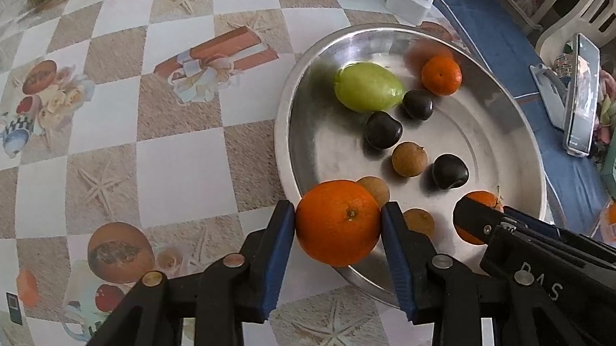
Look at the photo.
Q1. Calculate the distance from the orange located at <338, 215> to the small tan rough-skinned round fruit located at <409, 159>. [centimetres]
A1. 9.2 cm.

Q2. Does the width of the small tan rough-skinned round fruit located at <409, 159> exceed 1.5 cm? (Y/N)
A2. Y.

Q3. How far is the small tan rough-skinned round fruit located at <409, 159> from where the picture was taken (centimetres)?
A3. 18.9 cm.

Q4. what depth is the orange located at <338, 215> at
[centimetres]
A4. 11.4 cm.

